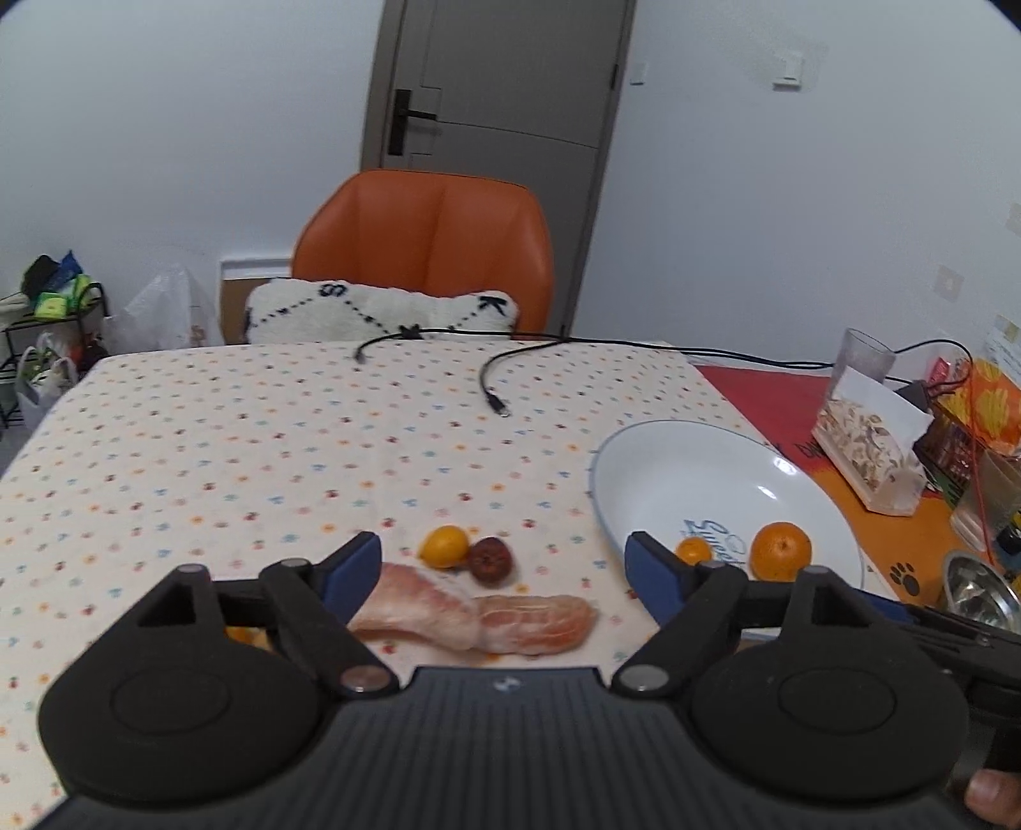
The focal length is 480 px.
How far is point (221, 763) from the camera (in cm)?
3.7
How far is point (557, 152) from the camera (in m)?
1.53
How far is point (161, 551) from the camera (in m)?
0.22
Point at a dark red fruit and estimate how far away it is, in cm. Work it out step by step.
Location: (490, 560)
Edge pixels: (476, 542), (504, 580)
Apparent size = sqrt((504 - 476)^2 + (580 - 542)^2) = 47 px
Physical size ≈ 2.6 cm
Distance from the camera = focal length * physical size / apparent size = 480 * 2.6 / 47 = 26.6 cm
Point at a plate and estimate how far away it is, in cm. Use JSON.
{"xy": [670, 473], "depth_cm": 34.9}
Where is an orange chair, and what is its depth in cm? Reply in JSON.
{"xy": [425, 256], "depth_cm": 85.0}
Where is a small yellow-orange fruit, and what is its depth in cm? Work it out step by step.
Location: (444, 546)
Edge pixels: (424, 540), (467, 555)
Apparent size = sqrt((467 - 424)^2 + (555 - 540)^2) = 46 px
Physical size ≈ 2.5 cm
Distance from the camera = focal length * physical size / apparent size = 480 * 2.5 / 46 = 26.1 cm
